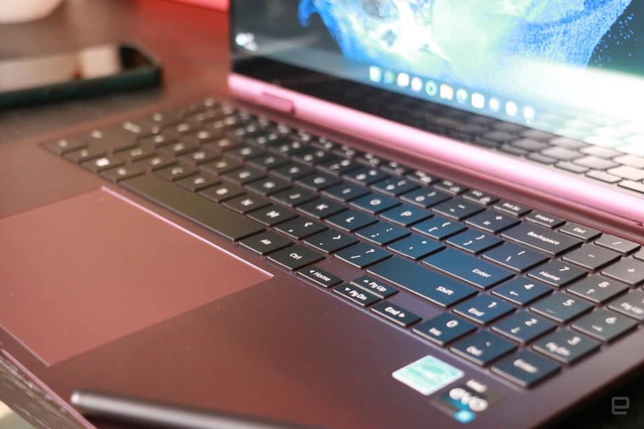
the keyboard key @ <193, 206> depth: 0.535 m
